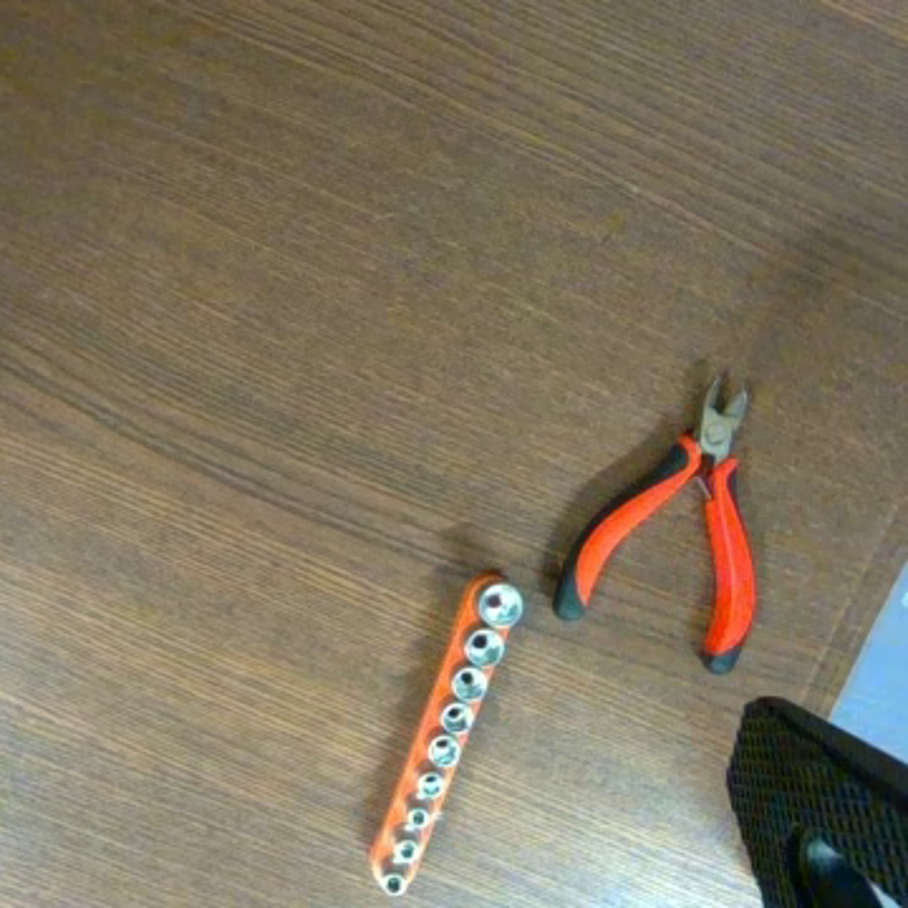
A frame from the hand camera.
You're trying to reach the pliers @ (697,457). Move left or right? Right
Robot self-check: advance 0.096 m in gripper direction; still short of the pliers @ (697,457)? Yes
